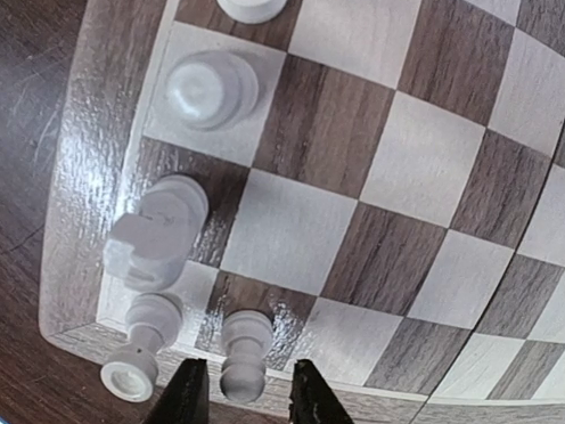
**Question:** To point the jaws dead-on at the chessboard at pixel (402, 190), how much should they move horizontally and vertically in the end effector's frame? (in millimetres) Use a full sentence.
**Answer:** It's 42 millimetres right and 43 millimetres up in the gripper's frame.

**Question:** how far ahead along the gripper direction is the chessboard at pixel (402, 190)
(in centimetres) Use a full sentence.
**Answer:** In the pointing direction, the distance still to close between the jaws and the chessboard at pixel (402, 190) is 2.5 centimetres.

